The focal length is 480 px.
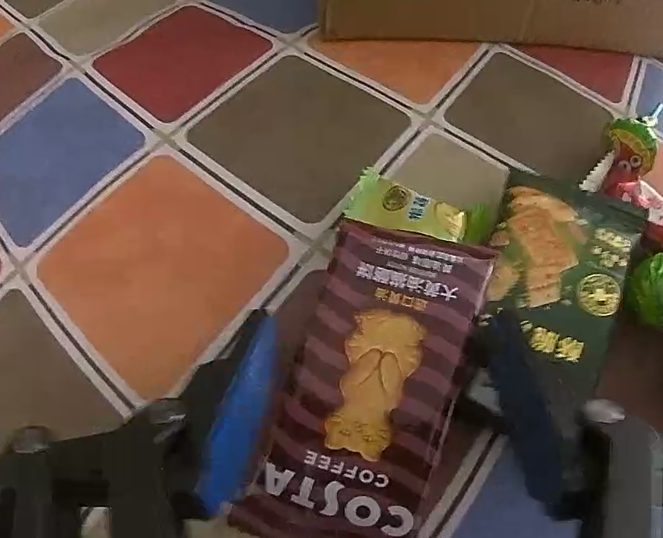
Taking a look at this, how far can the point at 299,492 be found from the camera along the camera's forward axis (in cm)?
10.8

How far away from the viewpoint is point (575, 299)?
0.125 metres

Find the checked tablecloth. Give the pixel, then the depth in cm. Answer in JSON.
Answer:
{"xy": [74, 152], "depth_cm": 17.0}

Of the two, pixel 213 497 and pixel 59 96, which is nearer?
pixel 213 497

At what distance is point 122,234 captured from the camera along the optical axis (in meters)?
0.153

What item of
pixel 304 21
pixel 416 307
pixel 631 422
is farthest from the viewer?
pixel 304 21

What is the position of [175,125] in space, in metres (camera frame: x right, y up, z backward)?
(-0.063, 0.055, -0.178)

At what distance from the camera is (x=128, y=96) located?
0.609 ft

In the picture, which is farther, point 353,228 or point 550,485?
point 353,228

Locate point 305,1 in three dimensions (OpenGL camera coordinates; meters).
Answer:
(-0.017, 0.140, -0.225)

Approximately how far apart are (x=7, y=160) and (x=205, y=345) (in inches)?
4.91

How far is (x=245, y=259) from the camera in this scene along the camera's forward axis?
0.150 m

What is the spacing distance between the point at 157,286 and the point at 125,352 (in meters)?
0.023

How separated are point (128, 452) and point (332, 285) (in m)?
0.071

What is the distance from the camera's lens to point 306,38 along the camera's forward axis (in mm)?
207

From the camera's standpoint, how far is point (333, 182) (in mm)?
166

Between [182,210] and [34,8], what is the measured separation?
20.6cm

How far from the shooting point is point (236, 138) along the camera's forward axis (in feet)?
0.574

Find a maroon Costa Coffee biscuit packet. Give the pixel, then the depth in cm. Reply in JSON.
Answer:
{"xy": [363, 369], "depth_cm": 11.7}
